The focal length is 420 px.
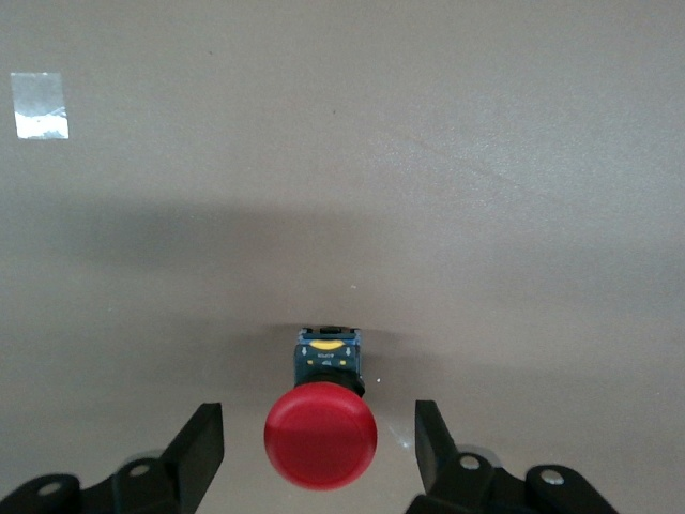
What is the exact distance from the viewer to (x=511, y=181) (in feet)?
0.652

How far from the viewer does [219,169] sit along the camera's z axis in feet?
0.651

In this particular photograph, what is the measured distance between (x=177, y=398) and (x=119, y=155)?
126mm

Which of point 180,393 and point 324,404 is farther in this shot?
point 180,393

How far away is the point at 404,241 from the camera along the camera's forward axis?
0.204m

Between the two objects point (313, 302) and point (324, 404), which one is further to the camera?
point (313, 302)

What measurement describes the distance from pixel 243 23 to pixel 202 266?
0.115 m

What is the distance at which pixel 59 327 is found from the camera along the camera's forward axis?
0.211 m

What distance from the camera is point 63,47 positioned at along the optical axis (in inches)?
7.47

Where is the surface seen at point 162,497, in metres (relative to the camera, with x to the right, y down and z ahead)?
(-0.042, 0.053, 0.093)

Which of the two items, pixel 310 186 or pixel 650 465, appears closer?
pixel 310 186

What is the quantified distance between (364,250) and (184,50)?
0.409 ft

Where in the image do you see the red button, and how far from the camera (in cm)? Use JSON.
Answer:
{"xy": [320, 437], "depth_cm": 14.0}

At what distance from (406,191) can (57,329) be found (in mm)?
190

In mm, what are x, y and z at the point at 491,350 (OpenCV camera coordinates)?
(75, 46, 212)

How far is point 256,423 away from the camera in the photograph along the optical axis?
219 mm

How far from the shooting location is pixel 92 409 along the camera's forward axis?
0.715 feet

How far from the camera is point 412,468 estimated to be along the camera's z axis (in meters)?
0.223
